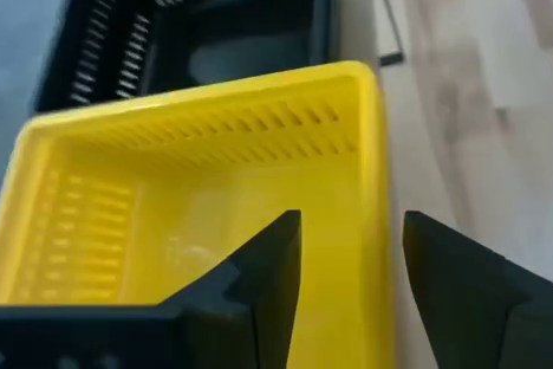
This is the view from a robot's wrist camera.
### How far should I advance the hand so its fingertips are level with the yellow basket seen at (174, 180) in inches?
approx. 3.8 in

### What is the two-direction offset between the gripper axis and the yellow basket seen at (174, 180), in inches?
left: 3.5 in; down: 1.1 in

